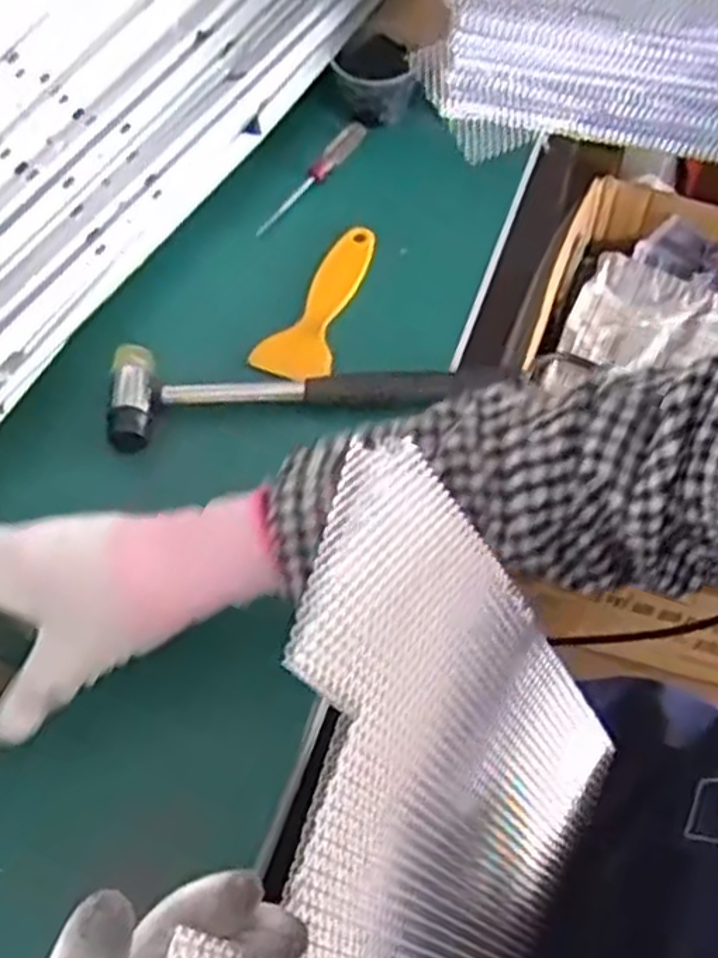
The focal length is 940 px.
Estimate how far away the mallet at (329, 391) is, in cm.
57.6
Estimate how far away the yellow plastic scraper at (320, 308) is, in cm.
61.8
